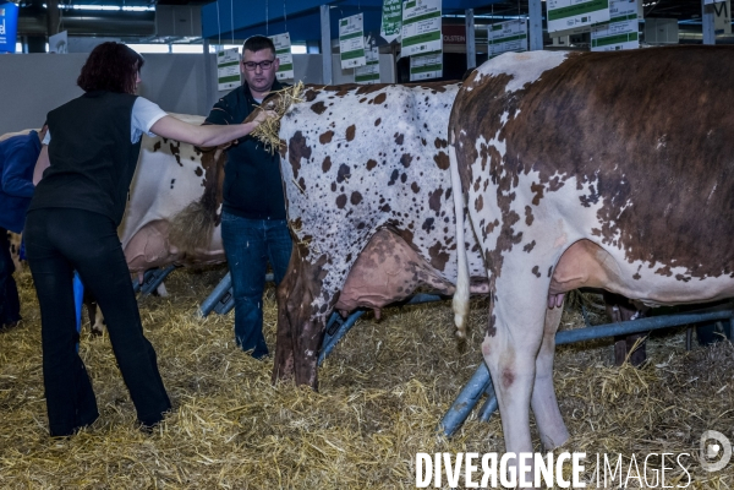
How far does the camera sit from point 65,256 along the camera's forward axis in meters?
3.53

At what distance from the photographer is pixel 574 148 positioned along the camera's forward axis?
2.77m

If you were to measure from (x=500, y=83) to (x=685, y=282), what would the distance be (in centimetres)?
96

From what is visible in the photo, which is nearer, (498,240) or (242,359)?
(498,240)

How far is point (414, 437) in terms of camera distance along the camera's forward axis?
326 cm

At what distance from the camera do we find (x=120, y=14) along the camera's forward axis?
58.6 feet

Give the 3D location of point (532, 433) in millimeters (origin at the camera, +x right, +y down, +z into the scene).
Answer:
(710, 805, 3553)

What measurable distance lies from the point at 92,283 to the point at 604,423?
7.40 feet

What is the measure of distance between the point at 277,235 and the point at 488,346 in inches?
79.9

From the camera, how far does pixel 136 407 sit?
3.71 m

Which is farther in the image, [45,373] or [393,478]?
[45,373]

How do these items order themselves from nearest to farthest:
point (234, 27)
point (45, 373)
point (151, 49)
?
point (45, 373) < point (234, 27) < point (151, 49)

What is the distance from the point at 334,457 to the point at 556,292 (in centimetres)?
105

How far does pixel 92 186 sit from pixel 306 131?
1.03 m

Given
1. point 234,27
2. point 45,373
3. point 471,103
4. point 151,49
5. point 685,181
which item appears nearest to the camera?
point 685,181

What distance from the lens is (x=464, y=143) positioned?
311 centimetres

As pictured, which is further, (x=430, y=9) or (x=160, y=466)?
(x=430, y=9)

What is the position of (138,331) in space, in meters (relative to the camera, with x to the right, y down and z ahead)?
(-1.00, 0.38, 3.64)

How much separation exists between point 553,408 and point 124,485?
1.72m

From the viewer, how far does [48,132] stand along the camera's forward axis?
374 cm

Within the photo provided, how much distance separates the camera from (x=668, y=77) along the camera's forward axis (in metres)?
2.71

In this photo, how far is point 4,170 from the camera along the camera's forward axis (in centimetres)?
513

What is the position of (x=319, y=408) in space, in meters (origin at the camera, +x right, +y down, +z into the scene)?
(-0.20, 0.70, 3.56)
